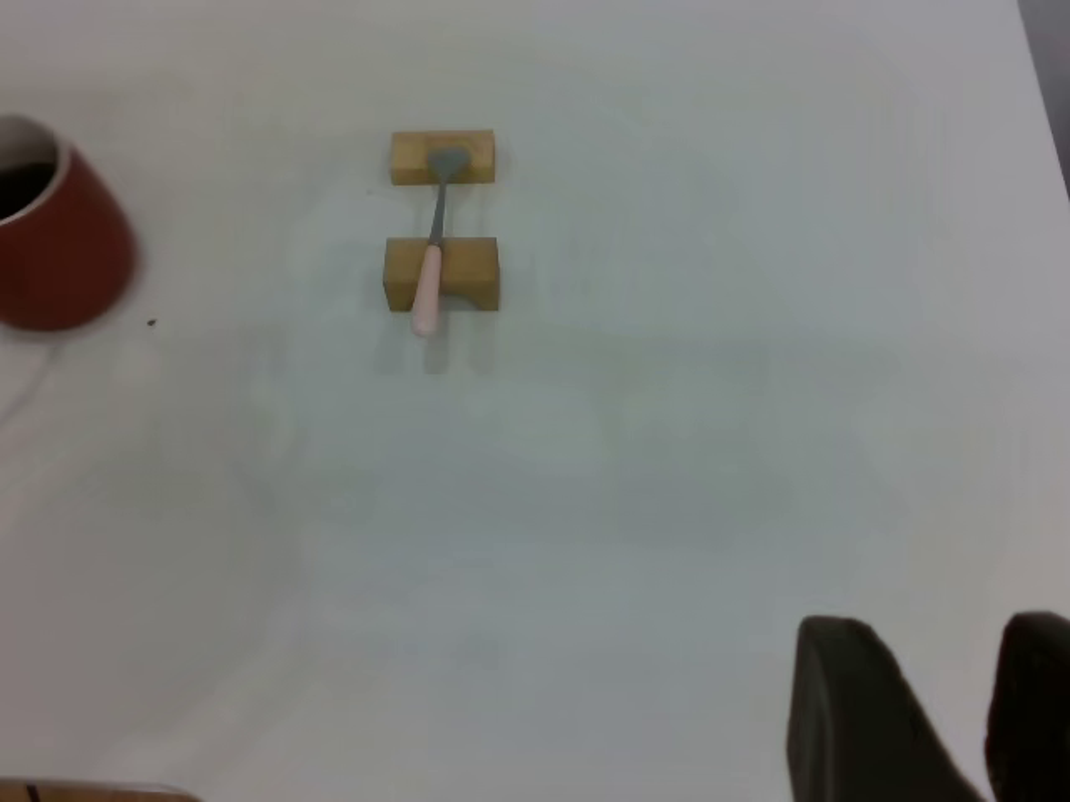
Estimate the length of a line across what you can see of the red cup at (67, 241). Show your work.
Actual size: about 10.0 cm
Endpoints: (67, 142), (67, 328)
Apparent size = 328 - 142 = 186 px
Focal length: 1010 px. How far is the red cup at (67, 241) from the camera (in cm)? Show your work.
Depth = focal length * actual size / apparent size = 1010 * 10.0 / 186 = 54.3 cm
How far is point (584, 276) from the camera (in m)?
0.563
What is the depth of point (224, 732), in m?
0.451
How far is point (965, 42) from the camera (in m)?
0.640
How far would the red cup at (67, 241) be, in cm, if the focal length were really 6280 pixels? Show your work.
Depth = focal length * actual size / apparent size = 6280 * 10.0 / 186 = 337.6 cm
